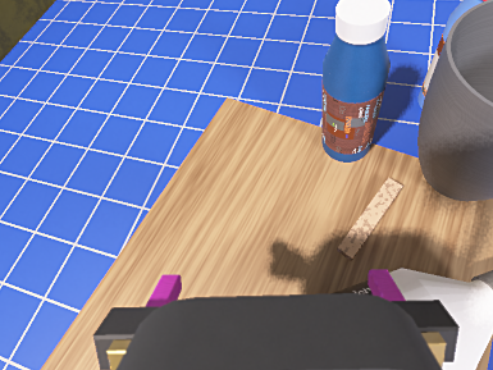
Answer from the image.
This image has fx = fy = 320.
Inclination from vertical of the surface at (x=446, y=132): 3 degrees
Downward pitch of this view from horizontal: 62 degrees
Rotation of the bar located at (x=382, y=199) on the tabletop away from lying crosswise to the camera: 48 degrees
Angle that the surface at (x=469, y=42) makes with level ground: 89 degrees
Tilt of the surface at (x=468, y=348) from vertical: 48 degrees
